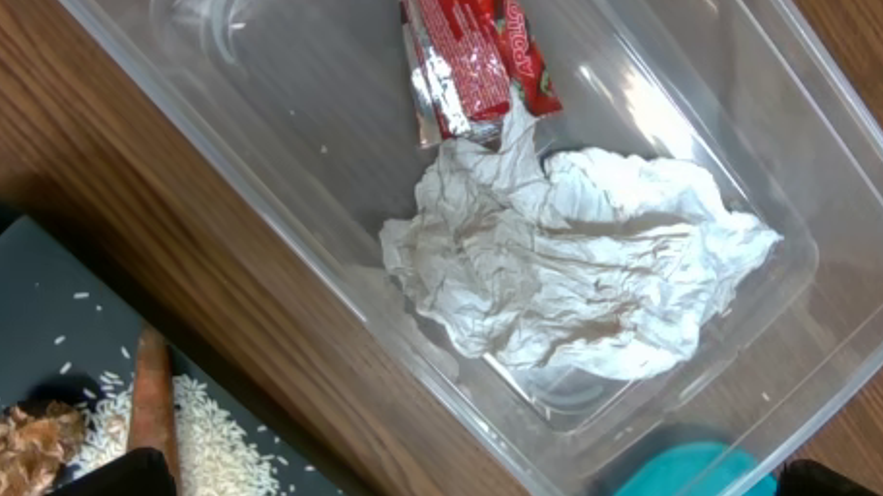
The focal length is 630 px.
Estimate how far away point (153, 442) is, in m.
0.291
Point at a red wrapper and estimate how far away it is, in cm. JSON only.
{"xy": [471, 49], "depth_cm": 27.2}
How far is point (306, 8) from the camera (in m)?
0.294
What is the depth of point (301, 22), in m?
0.294
